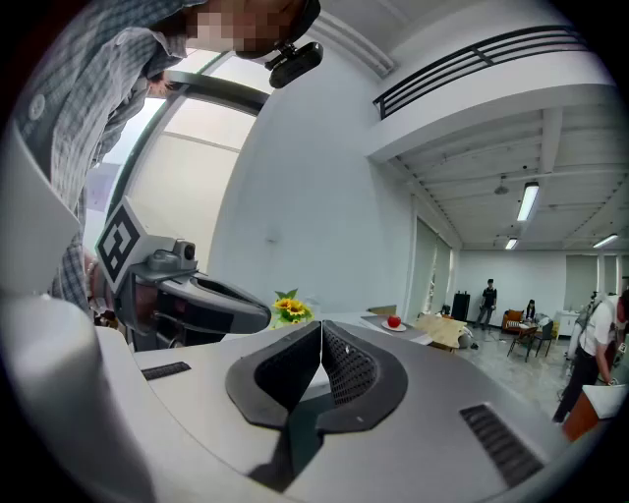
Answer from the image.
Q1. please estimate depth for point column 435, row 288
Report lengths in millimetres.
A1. 3253 millimetres

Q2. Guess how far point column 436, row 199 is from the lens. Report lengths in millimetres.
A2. 2224 millimetres

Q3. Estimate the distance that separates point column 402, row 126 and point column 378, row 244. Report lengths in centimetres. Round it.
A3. 122 centimetres

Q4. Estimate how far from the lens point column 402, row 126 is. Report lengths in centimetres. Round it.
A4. 105 centimetres

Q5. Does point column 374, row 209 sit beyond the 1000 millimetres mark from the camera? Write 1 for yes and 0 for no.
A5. 1

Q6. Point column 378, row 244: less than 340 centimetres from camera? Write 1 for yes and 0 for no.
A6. 1

